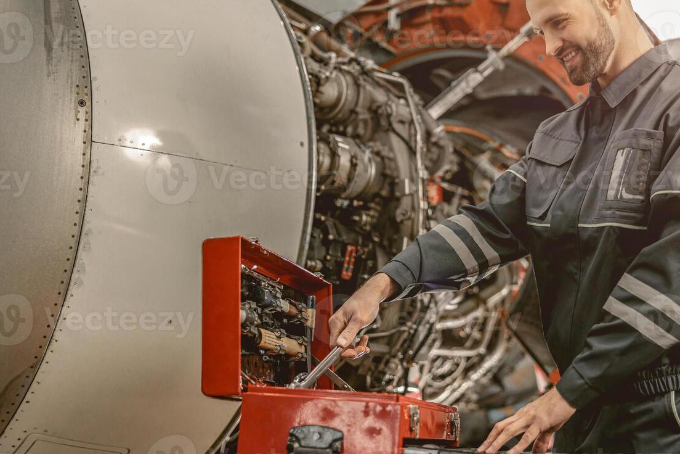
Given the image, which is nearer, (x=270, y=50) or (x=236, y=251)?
(x=236, y=251)

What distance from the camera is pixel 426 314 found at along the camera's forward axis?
4.16 metres

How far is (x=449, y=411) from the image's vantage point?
7.72 ft

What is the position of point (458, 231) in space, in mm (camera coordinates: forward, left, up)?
(2307, -339, -13)

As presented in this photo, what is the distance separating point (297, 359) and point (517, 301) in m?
2.25

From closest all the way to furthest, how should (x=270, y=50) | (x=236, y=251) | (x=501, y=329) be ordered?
(x=236, y=251) < (x=270, y=50) < (x=501, y=329)

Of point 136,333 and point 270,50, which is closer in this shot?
point 136,333

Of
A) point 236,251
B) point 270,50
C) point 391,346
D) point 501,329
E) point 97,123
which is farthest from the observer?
point 501,329

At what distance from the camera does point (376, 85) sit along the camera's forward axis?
4071mm

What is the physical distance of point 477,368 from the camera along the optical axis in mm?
5301

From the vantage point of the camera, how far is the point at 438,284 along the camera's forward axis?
232cm

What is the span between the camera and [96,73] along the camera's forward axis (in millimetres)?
2487

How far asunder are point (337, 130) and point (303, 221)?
0.97 metres

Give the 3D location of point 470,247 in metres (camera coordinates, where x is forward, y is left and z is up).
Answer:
(2.29, -0.37, -0.06)

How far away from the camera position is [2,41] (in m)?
2.43

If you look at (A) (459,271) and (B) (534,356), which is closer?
(A) (459,271)

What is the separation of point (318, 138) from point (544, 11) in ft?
5.60

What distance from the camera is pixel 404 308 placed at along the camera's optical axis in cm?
406

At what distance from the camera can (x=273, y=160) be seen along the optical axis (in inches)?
116

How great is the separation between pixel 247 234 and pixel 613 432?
1.41 m

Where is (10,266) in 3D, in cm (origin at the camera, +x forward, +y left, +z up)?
(234, 93, -11)

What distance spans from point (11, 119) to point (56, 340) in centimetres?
65

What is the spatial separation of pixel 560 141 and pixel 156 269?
50.4 inches
